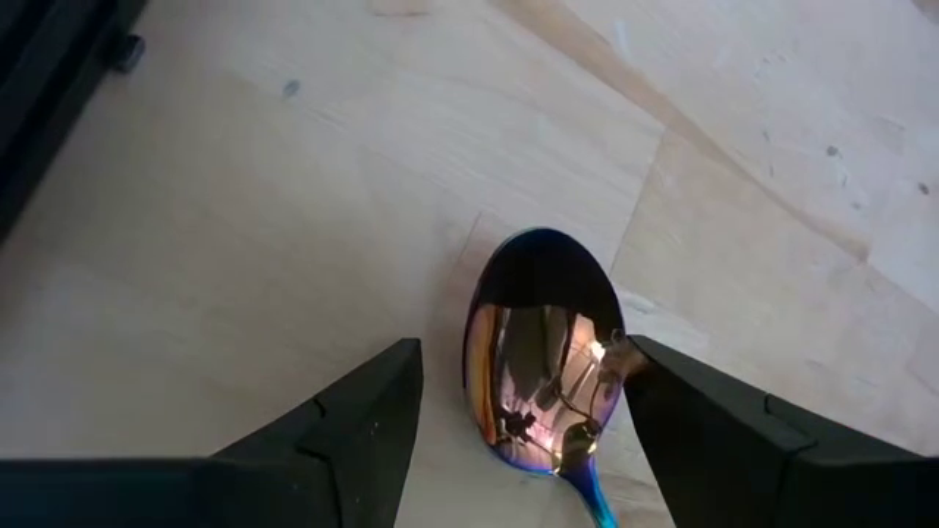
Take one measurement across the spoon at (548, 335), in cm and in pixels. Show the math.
Real size ~ 5.4 cm
Edge pixels: (537, 473), (557, 231)
Size in pixels = sqrt((557 - 537)**2 + (473 - 231)**2) = 243 px
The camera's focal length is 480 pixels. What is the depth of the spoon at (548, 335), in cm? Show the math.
Distance from the camera = focal length * real size / size in pixels = 480 * 5.4 / 243 = 10.7 cm
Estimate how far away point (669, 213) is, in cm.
13.1
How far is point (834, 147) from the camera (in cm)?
15.1
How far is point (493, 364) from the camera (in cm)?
10.2
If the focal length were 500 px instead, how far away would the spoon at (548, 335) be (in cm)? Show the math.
Distance from the camera = focal length * real size / size in pixels = 500 * 5.4 / 243 = 11.1 cm
